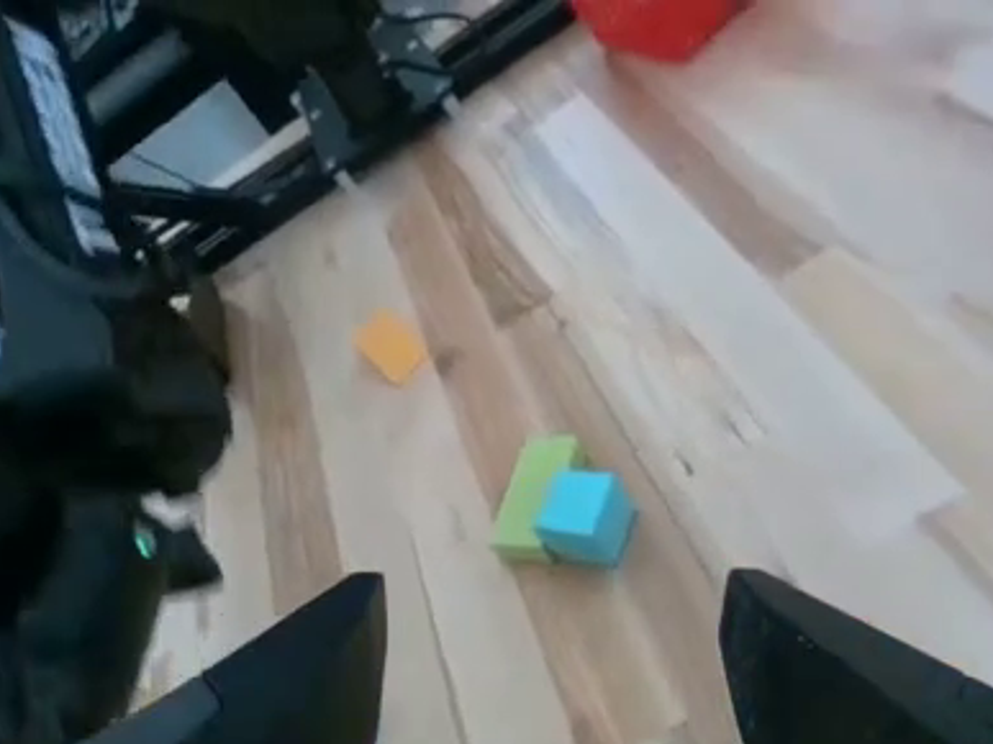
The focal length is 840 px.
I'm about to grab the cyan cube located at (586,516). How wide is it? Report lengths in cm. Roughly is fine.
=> 4 cm.
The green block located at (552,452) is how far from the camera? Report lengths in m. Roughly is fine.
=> 0.40 m.
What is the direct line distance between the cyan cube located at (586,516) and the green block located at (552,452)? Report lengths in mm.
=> 57 mm.
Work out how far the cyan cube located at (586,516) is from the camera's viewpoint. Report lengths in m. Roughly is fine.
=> 0.35 m.
